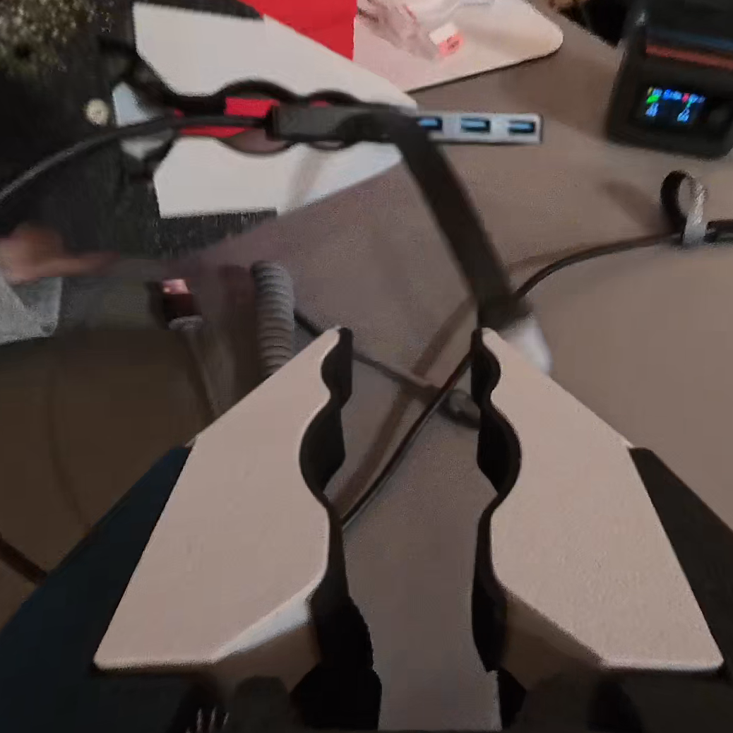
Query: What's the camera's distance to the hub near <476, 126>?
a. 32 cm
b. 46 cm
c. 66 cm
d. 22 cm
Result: d.
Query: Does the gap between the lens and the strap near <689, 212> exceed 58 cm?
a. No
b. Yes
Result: a.
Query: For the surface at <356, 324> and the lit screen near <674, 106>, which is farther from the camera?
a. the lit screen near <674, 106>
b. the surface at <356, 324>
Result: a.
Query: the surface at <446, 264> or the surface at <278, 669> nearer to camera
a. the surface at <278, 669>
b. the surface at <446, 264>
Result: a.
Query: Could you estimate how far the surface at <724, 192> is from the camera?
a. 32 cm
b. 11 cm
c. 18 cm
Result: a.
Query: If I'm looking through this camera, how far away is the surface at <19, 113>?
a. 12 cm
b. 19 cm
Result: b.
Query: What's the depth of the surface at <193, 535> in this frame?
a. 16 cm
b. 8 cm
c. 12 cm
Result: b.
